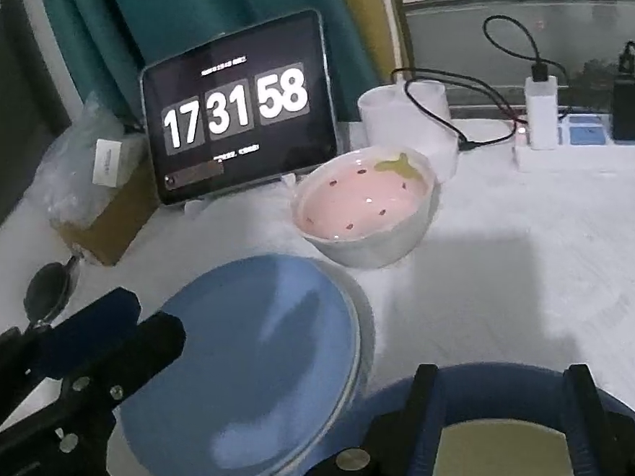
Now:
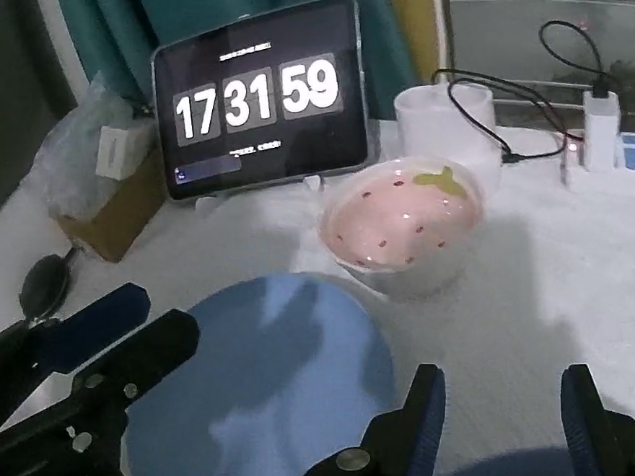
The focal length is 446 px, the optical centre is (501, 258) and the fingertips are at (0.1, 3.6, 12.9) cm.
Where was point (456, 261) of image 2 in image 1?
[415, 236]
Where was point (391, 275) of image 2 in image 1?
[358, 253]
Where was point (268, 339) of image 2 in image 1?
[252, 323]
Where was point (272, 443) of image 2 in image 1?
[258, 415]
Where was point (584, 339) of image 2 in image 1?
[532, 297]
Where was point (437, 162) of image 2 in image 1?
[394, 150]
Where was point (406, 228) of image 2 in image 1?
[370, 211]
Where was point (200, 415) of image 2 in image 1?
[193, 394]
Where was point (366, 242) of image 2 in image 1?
[334, 225]
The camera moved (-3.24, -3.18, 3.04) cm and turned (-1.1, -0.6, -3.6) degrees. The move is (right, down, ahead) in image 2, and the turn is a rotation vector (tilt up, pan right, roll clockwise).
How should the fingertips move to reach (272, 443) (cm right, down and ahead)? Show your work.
In image 1: (258, 415)
Lens distortion: too large to triangulate
Depth ≈ 23.7 cm
Right of the camera ≈ -14.5 cm
Down from the camera ≈ 11.7 cm
From the fingertips = (right, down, depth) − fingertips = (-14.5, 11.7, 23.7) − (0.1, 3.6, 12.9) = (-14.6, 8.1, 10.8) cm
Would the fingertips close on that exact spot? no
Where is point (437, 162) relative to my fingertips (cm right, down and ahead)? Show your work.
In image 1: (394, 150)
Lens distortion: too large to triangulate
Depth ≈ 34.1 cm
Right of the camera ≈ -5.0 cm
Down from the camera ≈ -7.5 cm
From the fingertips = (right, down, depth) − fingertips = (-5.0, -7.5, 34.1) − (0.1, 3.6, 12.9) = (-5.1, -11.1, 21.2) cm
Would the fingertips close on that exact spot? no
